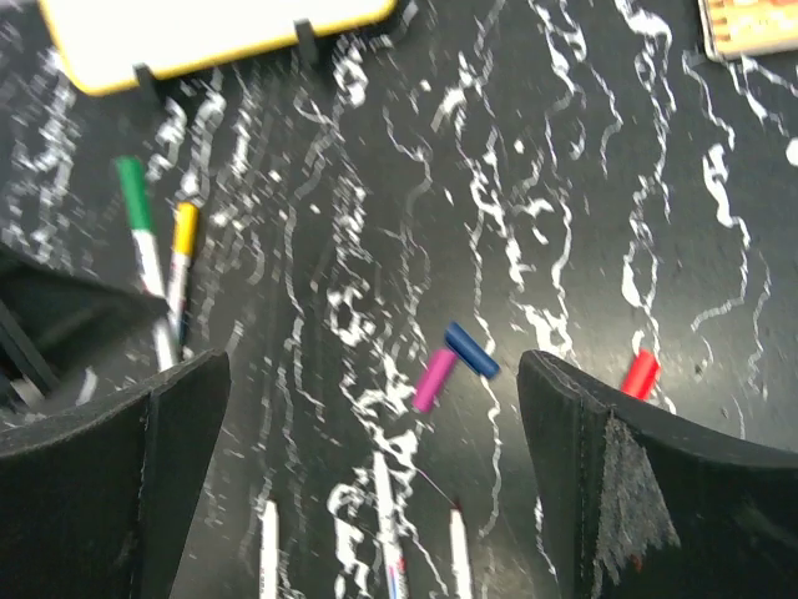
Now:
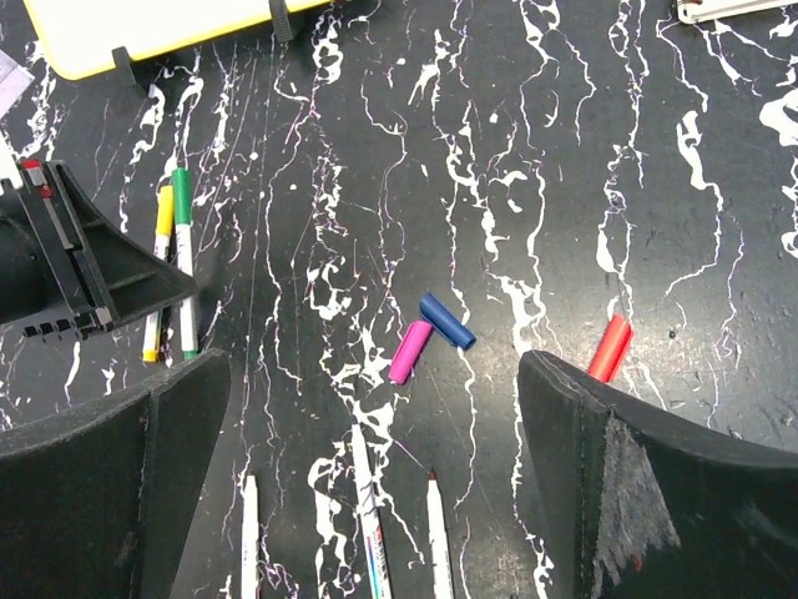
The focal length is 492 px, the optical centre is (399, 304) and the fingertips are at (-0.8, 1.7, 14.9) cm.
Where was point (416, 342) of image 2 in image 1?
[440, 370]
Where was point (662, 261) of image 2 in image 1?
[688, 296]
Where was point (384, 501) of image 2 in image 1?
[407, 530]
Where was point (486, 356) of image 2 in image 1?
[511, 386]
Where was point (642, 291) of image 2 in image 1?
[669, 326]
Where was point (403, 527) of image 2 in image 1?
[425, 557]
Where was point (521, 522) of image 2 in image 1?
[545, 555]
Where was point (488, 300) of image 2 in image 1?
[513, 330]
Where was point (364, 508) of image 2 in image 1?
[386, 537]
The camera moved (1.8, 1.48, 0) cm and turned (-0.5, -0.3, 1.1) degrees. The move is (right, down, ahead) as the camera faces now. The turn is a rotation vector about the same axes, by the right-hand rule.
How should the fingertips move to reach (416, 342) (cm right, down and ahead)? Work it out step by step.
Match in image 1: (440, 370)
Lens distortion: small
Corrected for the turn = (440, 370) rotated by (0.5, 0.3, -1.1) degrees = (444, 365)
Shift in x = 444 - 416 = 28 px
Pixels from centre = 444 - 399 = 45 px
Depth = (focal length · move right - pixels from centre · move ahead) / shift = (492 · 1.8 - 45 · 0) / 28 = (885.6 - 0) / 28 = 885.6 / 28 = 31.6 cm
Right of the camera = (x - centre x) · depth / focal length = (416 - 399) · 31.6 / 492 = 1.1 cm
Down from the camera = (y - centre y) · depth / focal length = (342 - 304) · 31.6 / 492 = 2.4 cm
Offset = (right, down, depth) - fingertips = (1.1, 2.4, 31.6) - (-0.8, 1.7, 14.9) = (1.9, 0.7, 16.7) cm
Is that point where the fingertips would close? no
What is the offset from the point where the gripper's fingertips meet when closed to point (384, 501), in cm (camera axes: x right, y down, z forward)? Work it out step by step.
Match in image 1: (407, 530)
Lens distortion: small
Corrected for the turn = (407, 530) rotated by (0.5, 0.3, -1.1) degrees = (414, 525)
Shift in x = 414 - 384 = 30 px
Pixels from centre = 414 - 399 = 15 px
Depth = (focal length · move right - pixels from centre · move ahead) / shift = (492 · 1.8 - 15 · 0) / 30 = (885.6 - 0) / 30 = 885.6 / 30 = 29.5 cm
Right of the camera = (x - centre x) · depth / focal length = (384 - 399) · 29.5 / 492 = -0.9 cm
Down from the camera = (y - centre y) · depth / focal length = (501 - 304) · 29.5 / 492 = 11.8 cm
Offset = (right, down, depth) - fingertips = (-0.9, 11.8, 29.5) - (-0.8, 1.7, 14.9) = (-0.1, 10.1, 14.6) cm
Is that point where the fingertips would close? no
